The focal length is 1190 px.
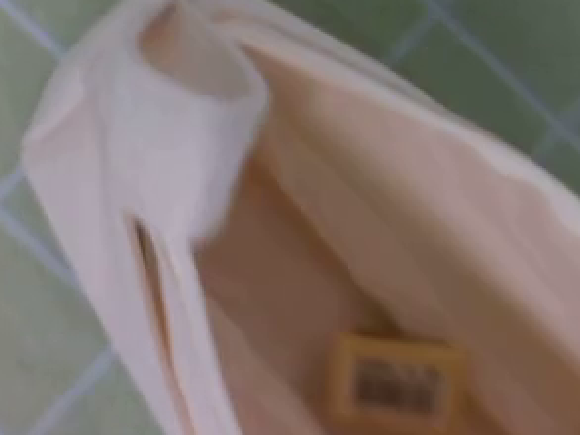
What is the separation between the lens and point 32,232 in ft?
0.845

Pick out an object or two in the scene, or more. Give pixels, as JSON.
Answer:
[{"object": "pencil case", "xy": [305, 321]}, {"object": "eraser", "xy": [392, 384]}]

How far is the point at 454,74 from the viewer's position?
0.275 m

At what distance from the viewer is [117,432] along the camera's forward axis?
26.1 centimetres

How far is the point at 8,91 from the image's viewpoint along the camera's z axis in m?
0.257

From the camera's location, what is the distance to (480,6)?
277 mm

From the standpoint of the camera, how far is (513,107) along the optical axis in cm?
27.8
